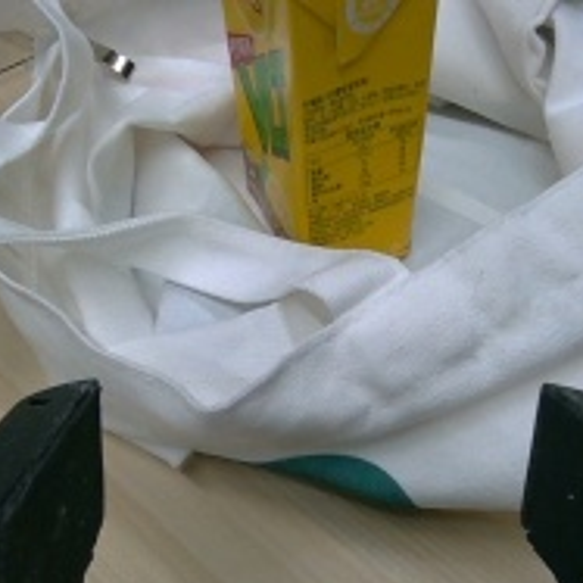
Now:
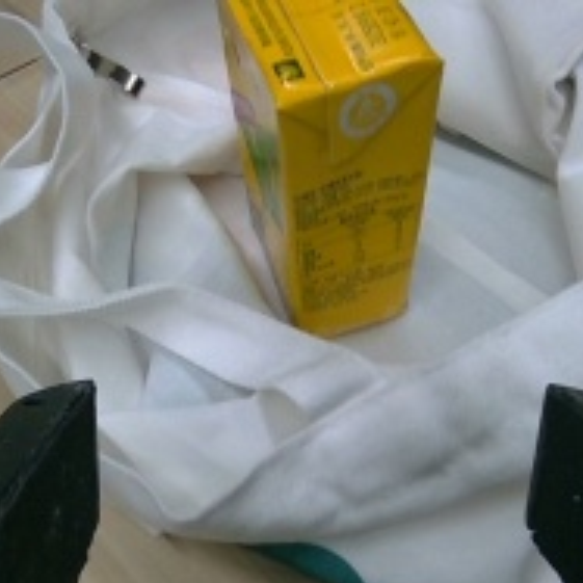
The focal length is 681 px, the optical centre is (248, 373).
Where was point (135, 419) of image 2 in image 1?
[149, 344]
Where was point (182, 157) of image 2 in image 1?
[179, 116]
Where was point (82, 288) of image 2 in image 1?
[88, 226]
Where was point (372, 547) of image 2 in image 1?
[405, 449]
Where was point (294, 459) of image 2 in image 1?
[322, 353]
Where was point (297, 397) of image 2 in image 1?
[322, 292]
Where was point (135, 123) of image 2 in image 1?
[128, 97]
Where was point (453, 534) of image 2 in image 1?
[489, 428]
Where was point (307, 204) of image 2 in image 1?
[315, 112]
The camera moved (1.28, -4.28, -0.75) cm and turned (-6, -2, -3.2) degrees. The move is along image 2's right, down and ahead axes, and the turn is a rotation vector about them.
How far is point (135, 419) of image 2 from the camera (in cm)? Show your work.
Match in image 1: (149, 344)
Lens distortion: small
Without the rotation = (149, 344) rotated by (6, 2, 3.2) degrees = (176, 267)
Shift in y = 267 - 419 = -152 px
Pixels from centre = 267 - 373 = -106 px
Depth = (focal length · move down - pixels from centre · move ahead) / shift = (681 · (-4.28) - (-106) · (-0.75)) / (-152) = (-2914.68 - 79.5) / (-152) = -2994.18 / (-152) = 19.7 cm
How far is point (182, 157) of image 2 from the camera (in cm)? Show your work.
Match in image 1: (179, 116)
Lens distortion: small
Without the rotation = (179, 116) rotated by (6, 2, 3.2) degrees = (217, 29)
Shift in y = 29 - 157 = -128 px
Pixels from centre = 29 - 373 = -344 px
Depth = (focal length · move down - pixels from centre · move ahead) / shift = (681 · (-4.28) - (-344) · (-0.75)) / (-128) = (-2914.68 - 258) / (-128) = -3172.68 / (-128) = 24.8 cm
